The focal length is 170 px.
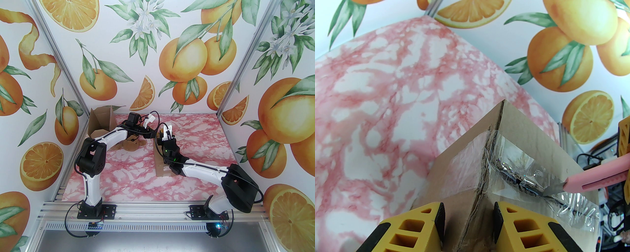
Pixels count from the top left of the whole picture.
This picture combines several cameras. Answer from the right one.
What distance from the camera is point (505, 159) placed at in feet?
0.37

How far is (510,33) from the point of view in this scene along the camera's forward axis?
1.690ft

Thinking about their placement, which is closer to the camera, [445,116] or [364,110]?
[364,110]

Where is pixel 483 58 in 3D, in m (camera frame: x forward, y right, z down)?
(0.542, 0.055, -0.238)

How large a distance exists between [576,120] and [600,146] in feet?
0.78

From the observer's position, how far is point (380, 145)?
22.2 cm

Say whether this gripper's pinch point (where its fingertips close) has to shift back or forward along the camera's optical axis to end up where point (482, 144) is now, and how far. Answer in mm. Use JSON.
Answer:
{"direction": "forward", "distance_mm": 30}

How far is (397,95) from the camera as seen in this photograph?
28.2 centimetres

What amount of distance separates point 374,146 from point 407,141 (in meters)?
0.06

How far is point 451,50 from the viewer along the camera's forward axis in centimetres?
45.9

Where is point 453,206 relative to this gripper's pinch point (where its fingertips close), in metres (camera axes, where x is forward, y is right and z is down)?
(0.010, -0.005, 0.007)

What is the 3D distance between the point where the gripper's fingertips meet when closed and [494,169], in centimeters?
3.0

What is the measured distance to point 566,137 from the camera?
638 millimetres

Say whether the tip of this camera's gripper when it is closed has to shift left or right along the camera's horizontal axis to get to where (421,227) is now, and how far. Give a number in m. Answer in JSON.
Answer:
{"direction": "left", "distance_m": 0.019}

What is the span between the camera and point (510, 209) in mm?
78

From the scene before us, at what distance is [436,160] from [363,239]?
17.1 centimetres

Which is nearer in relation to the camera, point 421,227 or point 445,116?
point 421,227

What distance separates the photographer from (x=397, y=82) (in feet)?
0.97

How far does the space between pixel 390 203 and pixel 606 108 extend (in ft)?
2.67

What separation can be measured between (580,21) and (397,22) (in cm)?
61.2

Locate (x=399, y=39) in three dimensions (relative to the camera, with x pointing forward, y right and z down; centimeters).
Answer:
(36.0, -17.9, -22.8)

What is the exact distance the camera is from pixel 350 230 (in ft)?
0.44

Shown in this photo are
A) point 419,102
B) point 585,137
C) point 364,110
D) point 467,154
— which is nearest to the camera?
point 467,154

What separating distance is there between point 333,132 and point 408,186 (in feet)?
0.47

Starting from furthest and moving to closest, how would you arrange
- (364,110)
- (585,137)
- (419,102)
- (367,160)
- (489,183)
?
(585,137) → (419,102) → (364,110) → (367,160) → (489,183)

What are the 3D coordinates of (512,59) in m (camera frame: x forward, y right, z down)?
(0.582, 0.169, -0.257)

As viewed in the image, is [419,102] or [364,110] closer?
[364,110]
